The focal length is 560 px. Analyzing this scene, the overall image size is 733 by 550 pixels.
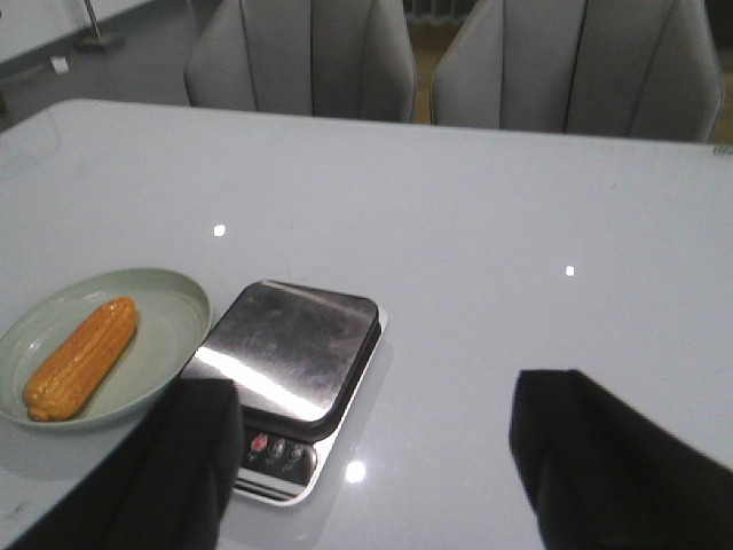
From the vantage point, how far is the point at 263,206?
0.73 metres

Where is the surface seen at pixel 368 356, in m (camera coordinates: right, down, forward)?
(0.004, 0.080, 0.471)

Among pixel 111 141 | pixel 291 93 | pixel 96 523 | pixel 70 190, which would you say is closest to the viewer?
pixel 96 523

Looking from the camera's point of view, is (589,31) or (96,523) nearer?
(96,523)

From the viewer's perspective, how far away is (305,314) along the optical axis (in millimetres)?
503

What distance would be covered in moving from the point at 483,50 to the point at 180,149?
576 millimetres

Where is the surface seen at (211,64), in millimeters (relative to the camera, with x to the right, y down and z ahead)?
(-311, -403, 1161)

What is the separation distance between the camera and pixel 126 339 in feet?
1.73

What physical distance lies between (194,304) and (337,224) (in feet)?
0.67

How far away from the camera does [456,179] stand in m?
0.76

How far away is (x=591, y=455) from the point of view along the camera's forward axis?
0.09m

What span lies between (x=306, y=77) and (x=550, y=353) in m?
0.92

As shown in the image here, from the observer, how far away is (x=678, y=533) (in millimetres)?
68

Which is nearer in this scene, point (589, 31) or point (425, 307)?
point (425, 307)

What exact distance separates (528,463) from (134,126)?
1.01m

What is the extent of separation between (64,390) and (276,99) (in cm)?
90.7

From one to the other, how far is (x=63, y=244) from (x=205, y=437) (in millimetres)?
699

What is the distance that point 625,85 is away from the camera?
100.4 cm

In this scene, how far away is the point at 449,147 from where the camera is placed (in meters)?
0.83

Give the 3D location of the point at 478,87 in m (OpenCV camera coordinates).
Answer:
(0.217, -0.328, 1.069)

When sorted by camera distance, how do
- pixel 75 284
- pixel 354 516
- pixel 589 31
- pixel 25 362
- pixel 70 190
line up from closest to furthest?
pixel 354 516 < pixel 25 362 < pixel 75 284 < pixel 70 190 < pixel 589 31

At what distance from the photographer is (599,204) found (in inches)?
26.83

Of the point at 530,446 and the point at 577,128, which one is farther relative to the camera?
the point at 577,128
